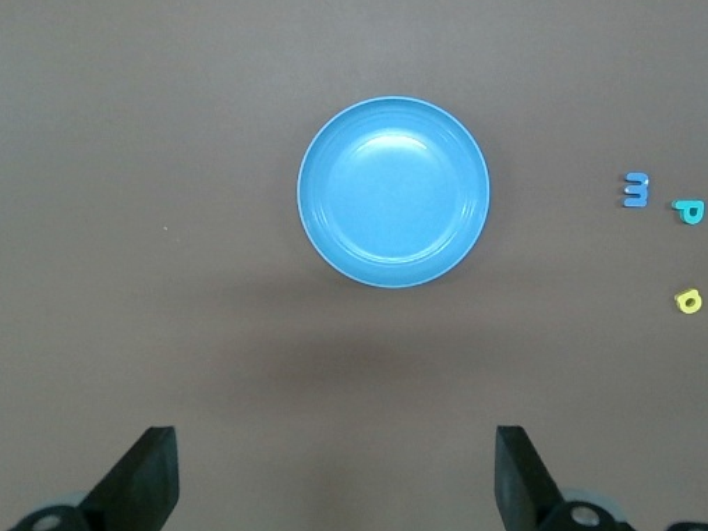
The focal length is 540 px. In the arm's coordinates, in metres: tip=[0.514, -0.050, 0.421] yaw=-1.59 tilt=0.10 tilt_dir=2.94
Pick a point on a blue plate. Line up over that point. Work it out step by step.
Blue plate: pixel (393, 190)
Going straight down, the gripper lands at: (370, 219)
Gap right in the image: about 0.025 m
Gap up in the image: about 0.030 m
Image right, in the arm's axes = (cos(yaw), sin(yaw)) = (cos(-1.59), sin(-1.59)) = (-0.019, -1.000)
Image up, in the arm's axes = (-sin(yaw), cos(yaw)) = (1.000, -0.019)
Move = gap right * image right + gap up * image up = 0.025 * (-0.019, -1.000) + 0.030 * (1.000, -0.019) = (0.030, -0.026) m
New position = tip + move = (0.514, -0.050) + (0.030, -0.026) = (0.544, -0.076) m
Length of the move = sqrt(0.030^2 + (-0.026)^2) = 0.040 m
Already lined up (within 0.02 m)? 0.040 >= 0.02, so no
